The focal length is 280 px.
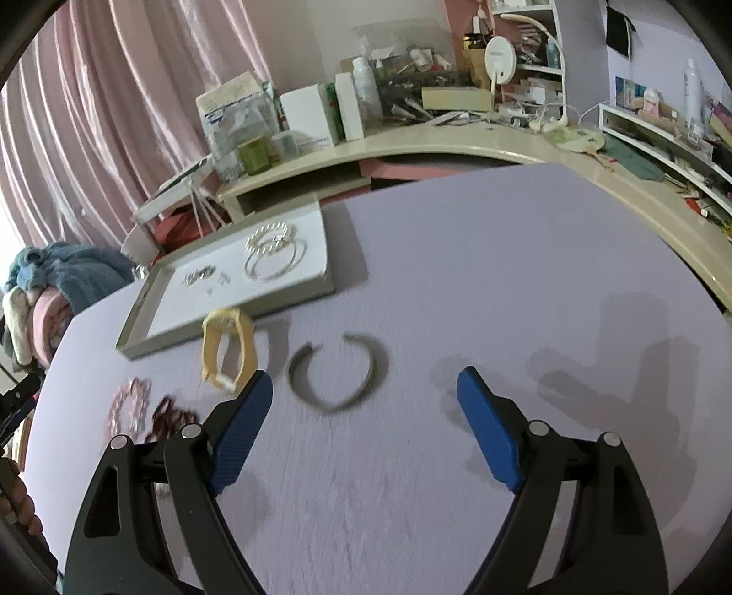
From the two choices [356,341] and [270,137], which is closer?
[356,341]

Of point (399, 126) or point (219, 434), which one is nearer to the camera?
point (219, 434)

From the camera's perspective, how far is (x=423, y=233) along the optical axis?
0.979ft

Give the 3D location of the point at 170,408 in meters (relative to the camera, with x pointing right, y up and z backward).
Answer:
(-0.186, -0.105, -0.207)

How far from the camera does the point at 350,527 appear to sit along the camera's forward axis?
0.411 ft

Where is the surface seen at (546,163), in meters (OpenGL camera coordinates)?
(0.316, 0.234, -0.379)

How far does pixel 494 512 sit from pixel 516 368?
10.0 centimetres

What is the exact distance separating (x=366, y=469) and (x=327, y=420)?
0.045 metres

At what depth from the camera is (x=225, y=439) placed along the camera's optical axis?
0.070 m

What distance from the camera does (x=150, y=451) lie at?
60 mm

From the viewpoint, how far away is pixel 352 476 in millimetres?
149

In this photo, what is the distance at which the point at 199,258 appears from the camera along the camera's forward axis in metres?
0.390

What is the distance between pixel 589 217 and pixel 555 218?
2.25 inches

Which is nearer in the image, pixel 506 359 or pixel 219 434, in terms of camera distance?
pixel 219 434

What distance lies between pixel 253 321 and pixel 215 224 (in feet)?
1.812

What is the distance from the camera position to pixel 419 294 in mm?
241

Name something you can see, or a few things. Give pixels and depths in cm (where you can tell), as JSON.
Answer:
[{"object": "grey-rimmed white tray", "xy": [137, 334]}, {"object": "dark bead bracelet", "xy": [172, 419]}, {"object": "open grey cuff", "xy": [336, 373], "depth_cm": 20.5}, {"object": "thin silver bangle", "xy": [275, 263]}, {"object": "curved beige desk", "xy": [457, 146], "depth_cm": 53.0}, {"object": "yellow band", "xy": [227, 350]}]

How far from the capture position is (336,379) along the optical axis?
0.202 meters
